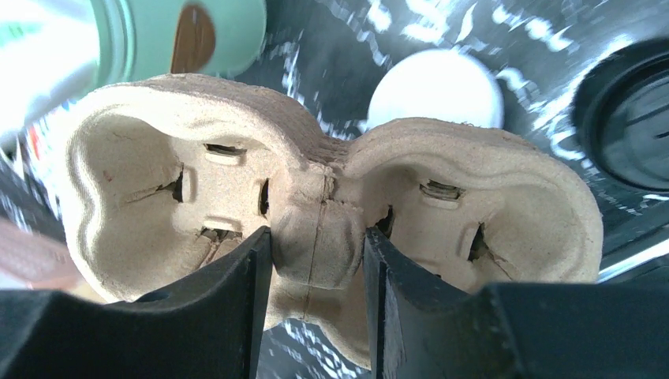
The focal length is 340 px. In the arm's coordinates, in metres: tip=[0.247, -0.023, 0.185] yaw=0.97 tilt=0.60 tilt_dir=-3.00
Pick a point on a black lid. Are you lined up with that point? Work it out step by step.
Black lid: at (621, 102)
Spot straight below the gripper: (317, 233)
Error right in the picture ≈ 0.129 m
Error up in the picture ≈ 0.045 m
Picture right, in the arm's axes = (cos(yaw), sin(yaw)) = (cos(0.97), sin(0.97)) = (0.565, 0.825)
Picture up, in the arm's axes = (-sin(yaw), cos(yaw)) = (-0.825, 0.565)
Move = error right × picture right + error up × picture up = 0.129 × (0.565, 0.825) + 0.045 × (-0.825, 0.565) = (0.036, 0.132) m
Target = tip + move = (0.247, -0.023) + (0.036, 0.132) = (0.283, 0.109) m
Distance to move = √(0.036² + 0.132²) = 0.137 m
Lined up (within 0.02 m)? 0.137 ≥ 0.02, so no
